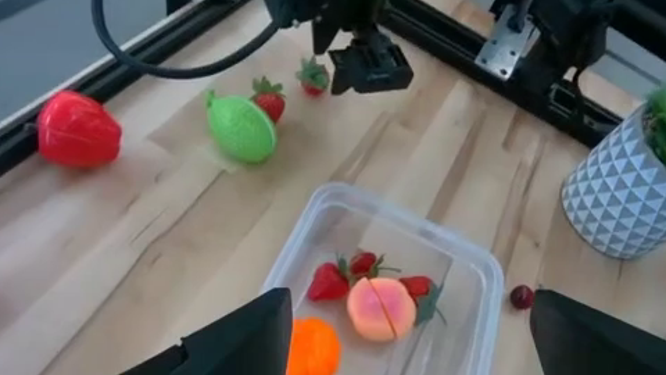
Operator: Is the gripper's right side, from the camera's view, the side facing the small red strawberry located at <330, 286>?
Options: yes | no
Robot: no
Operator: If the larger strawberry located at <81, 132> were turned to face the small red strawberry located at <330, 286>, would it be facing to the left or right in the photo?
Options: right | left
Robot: right
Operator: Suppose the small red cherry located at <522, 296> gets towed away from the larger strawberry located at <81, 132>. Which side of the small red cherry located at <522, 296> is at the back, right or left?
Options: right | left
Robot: left
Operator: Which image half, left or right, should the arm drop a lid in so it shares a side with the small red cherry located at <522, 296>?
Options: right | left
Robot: right
